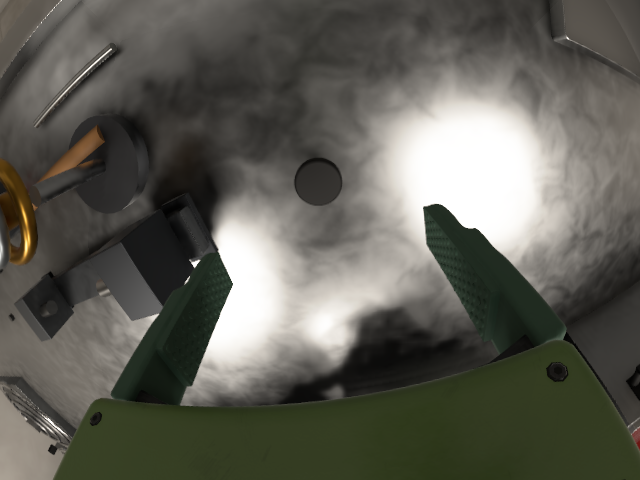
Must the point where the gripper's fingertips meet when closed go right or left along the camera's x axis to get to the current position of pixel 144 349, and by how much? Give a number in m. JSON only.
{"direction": "left", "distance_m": 0.062}

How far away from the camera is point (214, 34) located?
29.0 centimetres

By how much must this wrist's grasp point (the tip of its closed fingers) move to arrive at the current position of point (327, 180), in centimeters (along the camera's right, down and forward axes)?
(0.8, -7.2, 18.5)

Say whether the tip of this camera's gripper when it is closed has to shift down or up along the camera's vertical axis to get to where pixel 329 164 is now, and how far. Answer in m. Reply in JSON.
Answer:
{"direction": "up", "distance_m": 0.089}

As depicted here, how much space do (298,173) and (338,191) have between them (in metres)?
0.05

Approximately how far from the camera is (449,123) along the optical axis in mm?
337

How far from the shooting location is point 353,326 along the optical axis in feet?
1.60

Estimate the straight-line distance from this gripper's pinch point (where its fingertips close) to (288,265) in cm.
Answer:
29.4

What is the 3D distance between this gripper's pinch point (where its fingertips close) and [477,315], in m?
0.08

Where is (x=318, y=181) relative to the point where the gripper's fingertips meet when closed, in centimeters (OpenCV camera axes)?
(-0.3, -7.1, 18.5)

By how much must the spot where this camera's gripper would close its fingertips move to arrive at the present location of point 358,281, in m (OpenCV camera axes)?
(0.058, 0.059, 0.299)

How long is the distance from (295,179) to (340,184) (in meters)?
0.05

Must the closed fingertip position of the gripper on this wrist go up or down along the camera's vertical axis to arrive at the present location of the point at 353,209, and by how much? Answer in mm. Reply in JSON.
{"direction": "up", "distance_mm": 45}

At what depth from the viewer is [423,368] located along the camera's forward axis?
54.3 cm

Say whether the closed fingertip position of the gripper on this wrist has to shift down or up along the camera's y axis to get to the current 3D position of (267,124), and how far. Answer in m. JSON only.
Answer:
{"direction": "up", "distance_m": 0.148}

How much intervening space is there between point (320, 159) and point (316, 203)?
5.2 centimetres

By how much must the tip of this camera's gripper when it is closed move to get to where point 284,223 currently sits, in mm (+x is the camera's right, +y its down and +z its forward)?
(-50, -27, 258)

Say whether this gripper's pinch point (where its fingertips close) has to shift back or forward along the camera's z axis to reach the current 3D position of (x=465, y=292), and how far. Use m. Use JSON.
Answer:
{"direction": "back", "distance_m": 0.051}

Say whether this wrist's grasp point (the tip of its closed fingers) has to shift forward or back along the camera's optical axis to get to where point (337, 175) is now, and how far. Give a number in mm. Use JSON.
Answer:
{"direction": "forward", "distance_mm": 182}

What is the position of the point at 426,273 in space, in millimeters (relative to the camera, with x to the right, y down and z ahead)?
(166, 52, 438)
